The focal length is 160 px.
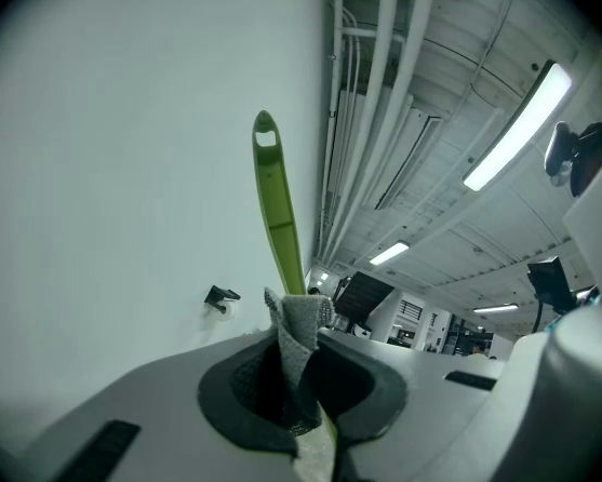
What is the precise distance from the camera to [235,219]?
0.736 m

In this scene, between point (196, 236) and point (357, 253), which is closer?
point (196, 236)

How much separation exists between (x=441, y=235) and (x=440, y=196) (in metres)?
0.751

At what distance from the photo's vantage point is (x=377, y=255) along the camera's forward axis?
2.933 metres

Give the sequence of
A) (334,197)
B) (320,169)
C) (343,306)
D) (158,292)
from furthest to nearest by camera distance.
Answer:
(343,306)
(334,197)
(320,169)
(158,292)

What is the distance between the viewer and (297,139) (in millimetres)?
970

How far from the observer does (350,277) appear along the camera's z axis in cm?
505.8

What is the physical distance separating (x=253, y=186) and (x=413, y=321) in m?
5.252

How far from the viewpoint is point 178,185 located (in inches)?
15.66

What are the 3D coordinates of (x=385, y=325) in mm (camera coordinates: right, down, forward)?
(2288, 2250, 3813)

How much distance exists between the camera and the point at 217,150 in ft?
1.564

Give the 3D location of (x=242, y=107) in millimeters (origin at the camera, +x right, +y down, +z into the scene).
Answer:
(-201, -479, 475)

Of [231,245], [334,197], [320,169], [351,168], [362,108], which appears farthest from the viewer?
[334,197]

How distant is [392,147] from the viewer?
1234mm

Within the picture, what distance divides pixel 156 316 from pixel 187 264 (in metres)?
0.232

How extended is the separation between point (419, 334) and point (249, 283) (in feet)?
14.834

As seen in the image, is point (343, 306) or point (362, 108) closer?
point (362, 108)

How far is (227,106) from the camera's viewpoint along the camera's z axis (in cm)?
42.0

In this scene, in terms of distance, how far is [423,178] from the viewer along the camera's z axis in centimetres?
155.9

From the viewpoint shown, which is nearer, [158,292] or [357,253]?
[158,292]

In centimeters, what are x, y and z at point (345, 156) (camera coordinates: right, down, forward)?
(44.4, -85.0, 152.3)

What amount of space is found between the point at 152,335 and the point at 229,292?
0.442 m

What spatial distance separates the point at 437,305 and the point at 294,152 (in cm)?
504.0
